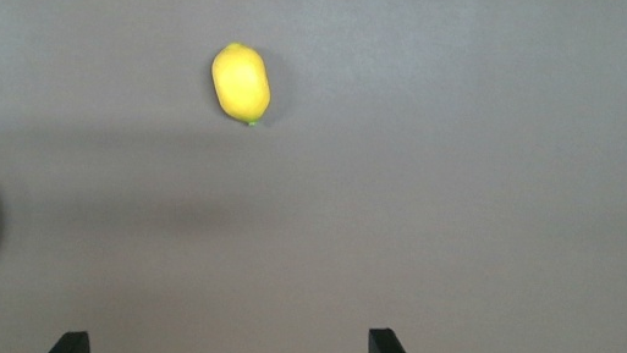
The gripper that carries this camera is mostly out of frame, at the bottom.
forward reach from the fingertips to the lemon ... 36.1 centimeters.
